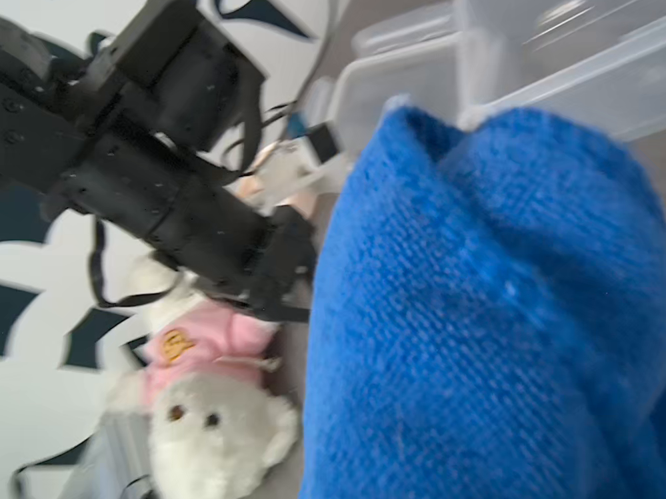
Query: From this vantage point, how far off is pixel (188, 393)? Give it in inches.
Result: Looks like 17.1 in.
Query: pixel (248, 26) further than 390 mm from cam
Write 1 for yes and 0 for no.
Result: 1
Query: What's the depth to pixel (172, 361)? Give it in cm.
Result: Somewhere near 48.6 cm.
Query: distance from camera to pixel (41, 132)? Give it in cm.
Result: Somewhere near 22.3 cm.
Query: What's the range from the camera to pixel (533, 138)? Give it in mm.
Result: Pixel (533, 138) sits about 60 mm away.
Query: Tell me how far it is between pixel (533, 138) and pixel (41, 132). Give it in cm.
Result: About 23.1 cm apart.
